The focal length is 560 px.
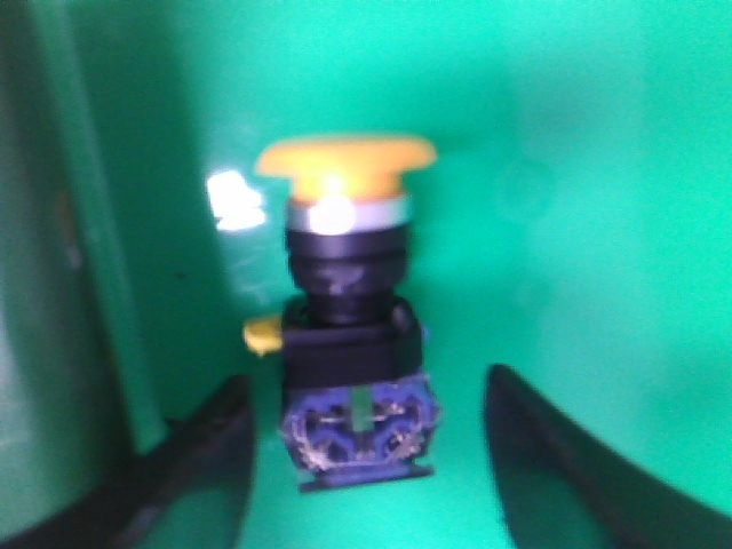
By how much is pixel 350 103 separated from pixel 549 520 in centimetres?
10.3

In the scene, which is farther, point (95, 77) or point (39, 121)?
point (95, 77)

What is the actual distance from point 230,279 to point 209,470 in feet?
0.204

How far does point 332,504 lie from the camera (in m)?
0.157

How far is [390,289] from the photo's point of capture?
4.73 inches

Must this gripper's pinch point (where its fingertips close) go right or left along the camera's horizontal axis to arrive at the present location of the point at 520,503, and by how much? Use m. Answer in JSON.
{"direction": "right", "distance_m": 0.018}

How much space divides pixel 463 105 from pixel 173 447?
0.104 metres

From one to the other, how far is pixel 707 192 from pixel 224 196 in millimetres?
130

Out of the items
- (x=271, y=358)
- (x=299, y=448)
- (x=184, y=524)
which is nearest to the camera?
(x=184, y=524)

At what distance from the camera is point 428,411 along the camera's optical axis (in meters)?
0.125

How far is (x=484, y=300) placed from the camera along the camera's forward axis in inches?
5.99

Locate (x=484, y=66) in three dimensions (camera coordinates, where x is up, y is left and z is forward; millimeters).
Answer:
(49, -31, 142)

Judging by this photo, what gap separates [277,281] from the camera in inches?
5.51

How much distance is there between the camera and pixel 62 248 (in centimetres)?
8.6

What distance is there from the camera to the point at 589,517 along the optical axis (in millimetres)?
68

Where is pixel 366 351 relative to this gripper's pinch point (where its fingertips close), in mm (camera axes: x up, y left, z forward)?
(13, 2, 1)

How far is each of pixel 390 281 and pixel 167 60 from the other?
7.2cm

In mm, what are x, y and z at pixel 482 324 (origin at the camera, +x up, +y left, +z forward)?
(-17, -33, 153)

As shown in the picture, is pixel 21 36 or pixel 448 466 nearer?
pixel 21 36

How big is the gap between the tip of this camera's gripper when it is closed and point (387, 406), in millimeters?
7

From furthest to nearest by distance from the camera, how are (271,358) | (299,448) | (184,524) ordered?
(271,358) > (299,448) > (184,524)

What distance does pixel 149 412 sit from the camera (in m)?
0.142

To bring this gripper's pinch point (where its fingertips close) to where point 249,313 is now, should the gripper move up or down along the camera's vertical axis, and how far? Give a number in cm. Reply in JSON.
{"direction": "up", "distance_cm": 1.9}

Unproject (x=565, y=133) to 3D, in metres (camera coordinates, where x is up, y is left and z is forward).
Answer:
(0.033, -0.053, 0.148)

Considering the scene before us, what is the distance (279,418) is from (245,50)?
0.276 feet

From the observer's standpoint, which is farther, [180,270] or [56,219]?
[180,270]

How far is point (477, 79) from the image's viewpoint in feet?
0.467
